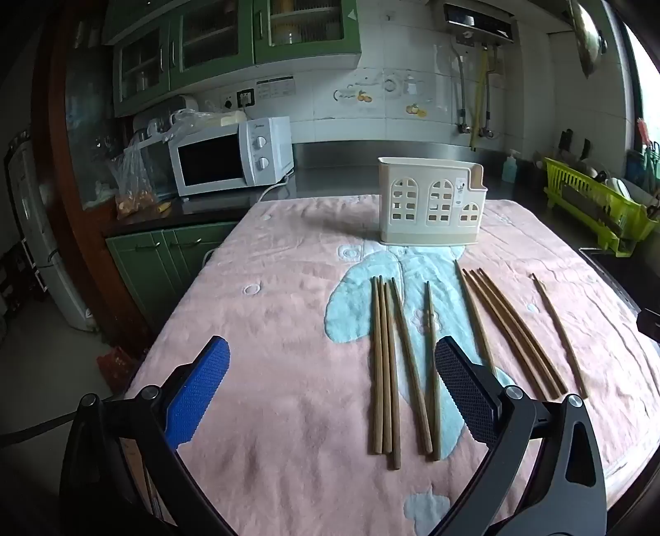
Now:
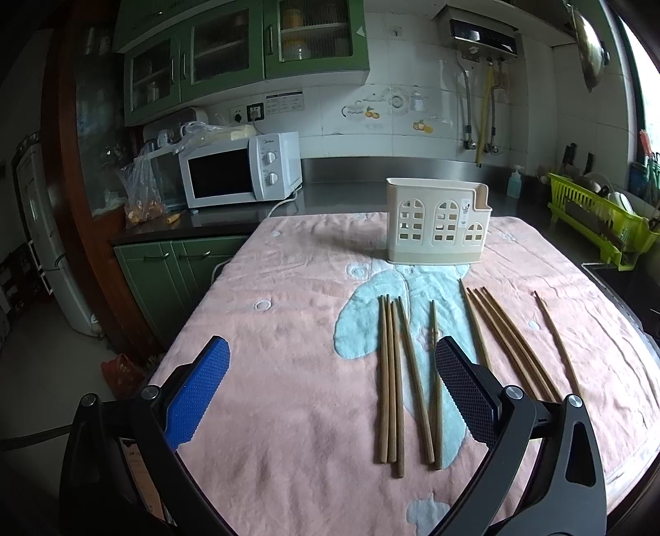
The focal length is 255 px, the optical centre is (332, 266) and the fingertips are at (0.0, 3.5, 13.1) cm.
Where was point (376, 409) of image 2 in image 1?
[369, 396]
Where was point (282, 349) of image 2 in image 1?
[272, 334]
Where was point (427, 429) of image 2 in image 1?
[425, 418]
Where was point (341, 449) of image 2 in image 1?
[334, 439]
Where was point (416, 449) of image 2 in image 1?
[413, 439]
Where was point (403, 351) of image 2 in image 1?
[397, 333]
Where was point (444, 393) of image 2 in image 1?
[441, 379]
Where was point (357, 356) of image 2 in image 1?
[349, 340]
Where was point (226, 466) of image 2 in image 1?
[214, 458]
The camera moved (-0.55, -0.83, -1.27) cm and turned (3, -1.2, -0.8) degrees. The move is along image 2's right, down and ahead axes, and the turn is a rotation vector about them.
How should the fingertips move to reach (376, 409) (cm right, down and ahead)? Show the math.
Match in image 1: (369, 396)
Lens distortion: too large to triangulate
Depth by eye ≈ 21.6 cm
Right of the camera ≈ 4.2 cm
Down from the camera ≈ 13.8 cm
Offset = (right, down, depth) − fingertips = (4.2, 13.8, 21.6) − (0.0, 3.5, 13.1) = (4.2, 10.3, 8.5) cm
Would closing now pinch that exact spot? no
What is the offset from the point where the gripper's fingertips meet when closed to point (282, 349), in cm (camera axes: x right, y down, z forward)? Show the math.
Match in image 1: (272, 334)
Lens distortion: small
Corrected for the turn = (272, 334) rotated by (-3, 1.2, 0.8) degrees = (276, 347)
Shift in x = 276 − 282 = -6 px, too small to triangulate
Depth by eye ≈ 28.8 cm
Right of the camera ≈ -5.9 cm
Down from the camera ≈ 9.9 cm
Offset = (right, down, depth) − fingertips = (-5.9, 9.9, 28.8) − (0.0, 3.5, 13.1) = (-5.9, 6.4, 15.7) cm
Would closing now pinch that exact spot? no
